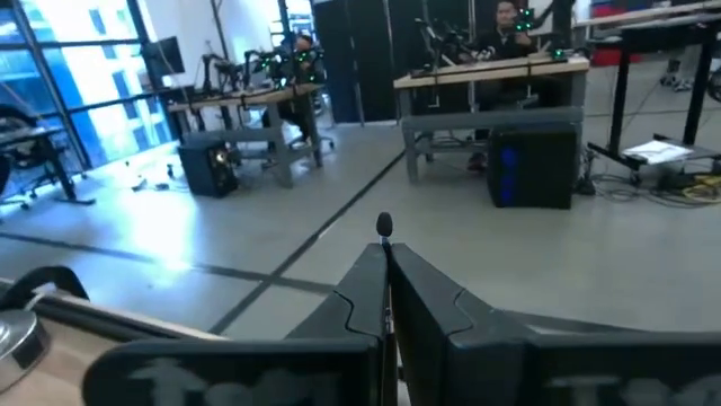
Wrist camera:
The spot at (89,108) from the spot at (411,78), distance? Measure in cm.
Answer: 412.3 centimeters.
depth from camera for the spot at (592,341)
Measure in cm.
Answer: 3.6 centimeters.
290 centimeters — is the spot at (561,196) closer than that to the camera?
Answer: Yes.
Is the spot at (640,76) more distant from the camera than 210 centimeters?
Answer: Yes.
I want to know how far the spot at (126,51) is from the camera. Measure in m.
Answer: 4.649 meters.
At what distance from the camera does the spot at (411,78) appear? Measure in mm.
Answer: 2621 millimeters.
